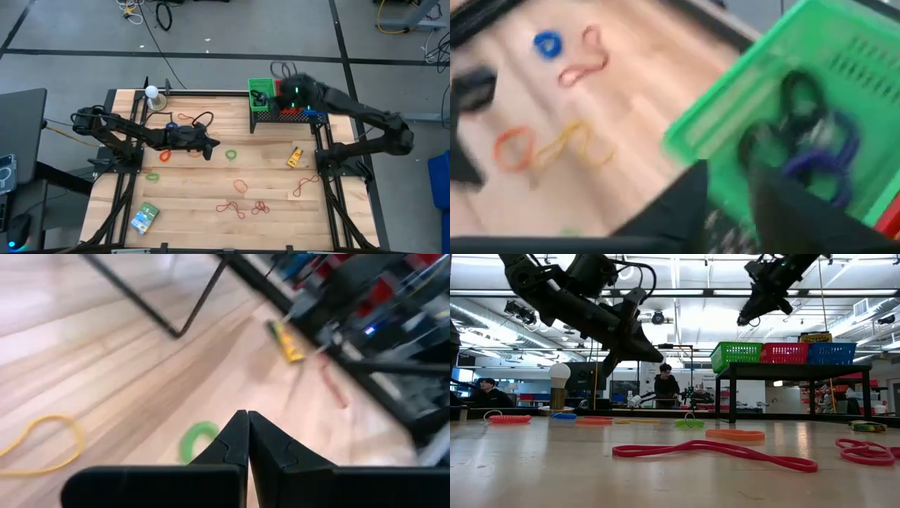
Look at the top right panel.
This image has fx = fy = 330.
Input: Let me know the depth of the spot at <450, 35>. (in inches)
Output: 23 inches
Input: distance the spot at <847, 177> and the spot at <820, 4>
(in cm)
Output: 12 centimetres
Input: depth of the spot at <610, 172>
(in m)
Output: 0.41 metres
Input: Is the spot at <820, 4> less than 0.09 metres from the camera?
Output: No
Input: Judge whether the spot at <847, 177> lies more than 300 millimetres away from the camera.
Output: No
